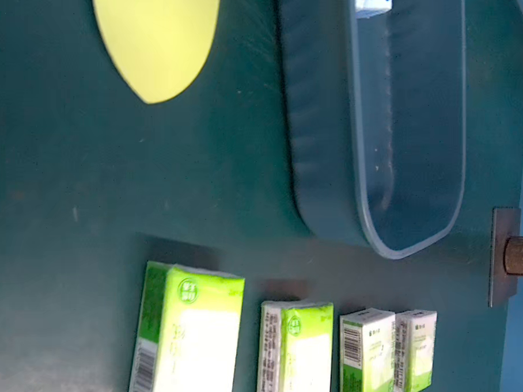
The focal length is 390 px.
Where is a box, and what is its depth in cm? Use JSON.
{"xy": [185, 351], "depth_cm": 19.5}
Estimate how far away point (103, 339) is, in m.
0.19
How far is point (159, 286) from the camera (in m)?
0.19
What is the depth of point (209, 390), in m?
0.21
